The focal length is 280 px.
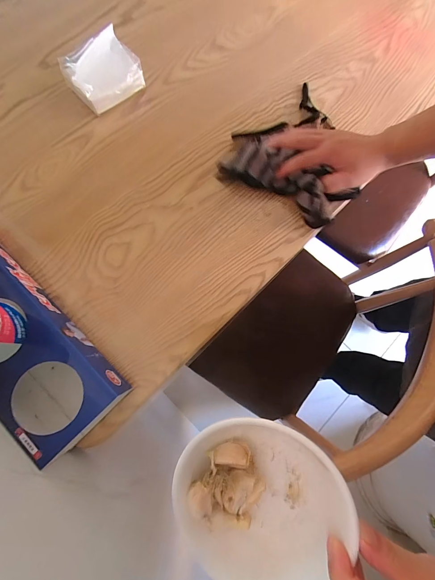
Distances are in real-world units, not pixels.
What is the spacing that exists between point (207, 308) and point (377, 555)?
0.934 feet

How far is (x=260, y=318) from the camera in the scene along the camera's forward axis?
2.371ft

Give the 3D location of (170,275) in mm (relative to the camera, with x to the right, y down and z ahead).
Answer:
(-66, -20, 403)

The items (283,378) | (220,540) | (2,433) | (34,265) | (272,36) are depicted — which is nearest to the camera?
(220,540)

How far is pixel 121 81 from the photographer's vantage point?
0.44 metres

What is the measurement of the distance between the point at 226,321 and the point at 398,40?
62.2 cm

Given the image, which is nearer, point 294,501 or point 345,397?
point 294,501

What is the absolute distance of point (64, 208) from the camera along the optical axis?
0.42m

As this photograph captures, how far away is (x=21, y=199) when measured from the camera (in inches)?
16.86

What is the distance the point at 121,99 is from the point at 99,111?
0.04 metres

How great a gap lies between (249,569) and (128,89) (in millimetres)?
618

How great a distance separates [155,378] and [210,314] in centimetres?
11.1

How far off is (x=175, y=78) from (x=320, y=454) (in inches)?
22.64

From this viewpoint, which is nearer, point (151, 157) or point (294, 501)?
point (294, 501)

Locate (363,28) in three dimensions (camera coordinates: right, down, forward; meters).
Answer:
(0.269, -0.479, 0.520)

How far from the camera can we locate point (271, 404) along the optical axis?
0.67 m

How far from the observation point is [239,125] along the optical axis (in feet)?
1.51

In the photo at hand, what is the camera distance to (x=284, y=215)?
435 mm

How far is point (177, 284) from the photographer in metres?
0.40

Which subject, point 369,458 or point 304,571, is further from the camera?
point 369,458

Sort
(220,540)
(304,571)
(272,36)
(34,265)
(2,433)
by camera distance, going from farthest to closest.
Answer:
(272,36) → (34,265) → (2,433) → (220,540) → (304,571)

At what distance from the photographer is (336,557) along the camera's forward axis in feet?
0.67

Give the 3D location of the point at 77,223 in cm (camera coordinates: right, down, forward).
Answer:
(-20.7, -9.9, 41.8)
